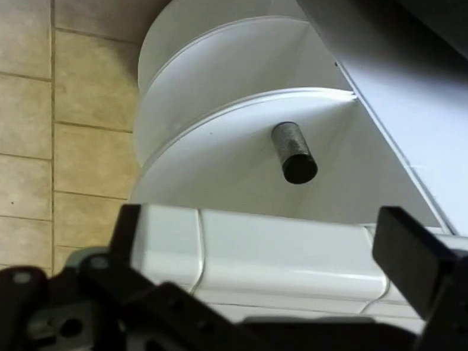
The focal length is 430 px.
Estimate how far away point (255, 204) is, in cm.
75.0
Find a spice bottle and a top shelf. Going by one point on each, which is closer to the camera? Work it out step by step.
Spice bottle: pixel (292, 148), depth ≈ 59.6 cm
Top shelf: pixel (221, 160), depth ≈ 68.1 cm
Compare the depths: 59.6 < 68.1
Answer: spice bottle
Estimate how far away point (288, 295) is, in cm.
36.7
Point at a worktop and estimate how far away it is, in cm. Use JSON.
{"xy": [289, 251], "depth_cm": 37.4}
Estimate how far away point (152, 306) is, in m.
0.089
